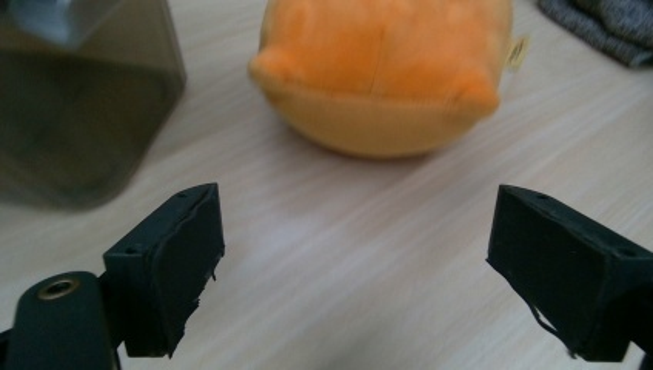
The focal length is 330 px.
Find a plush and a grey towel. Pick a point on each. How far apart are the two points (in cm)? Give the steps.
Plush: pixel (375, 71), depth ≈ 14.5 cm
Grey towel: pixel (610, 23), depth ≈ 26.3 cm
Difference in the image plane ≈ 22.0 cm
Depth difference = 26.3 - 14.5 = 11.8 cm
Distance = sqrt(difference in the image plane^2 + depth difference^2) = sqrt(22.0^2 + 11.8^2) = 25.0 cm
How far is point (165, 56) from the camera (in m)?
0.205
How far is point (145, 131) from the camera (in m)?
0.197
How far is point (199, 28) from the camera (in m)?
0.280
